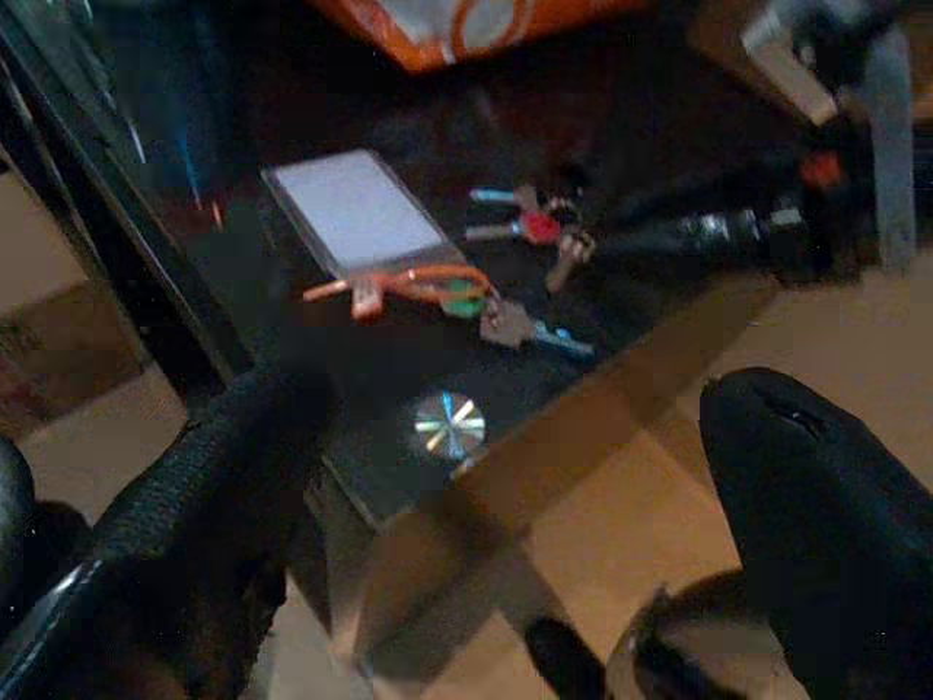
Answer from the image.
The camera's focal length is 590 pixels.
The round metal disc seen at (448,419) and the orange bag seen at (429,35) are 0.257 meters apart.
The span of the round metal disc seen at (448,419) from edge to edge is 0.031 meters.
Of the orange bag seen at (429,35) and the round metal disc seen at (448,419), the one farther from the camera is the orange bag.
